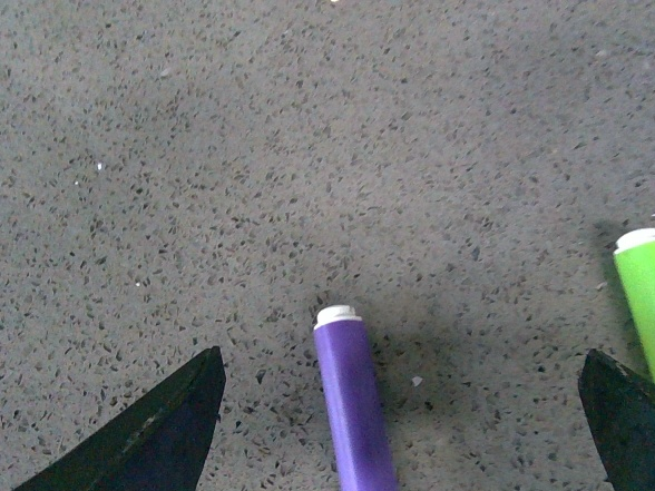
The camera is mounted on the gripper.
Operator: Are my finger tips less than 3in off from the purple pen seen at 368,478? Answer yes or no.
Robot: Yes.
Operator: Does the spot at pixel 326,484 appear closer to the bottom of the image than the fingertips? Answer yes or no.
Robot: Yes.
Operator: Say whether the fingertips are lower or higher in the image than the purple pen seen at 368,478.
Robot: Higher.
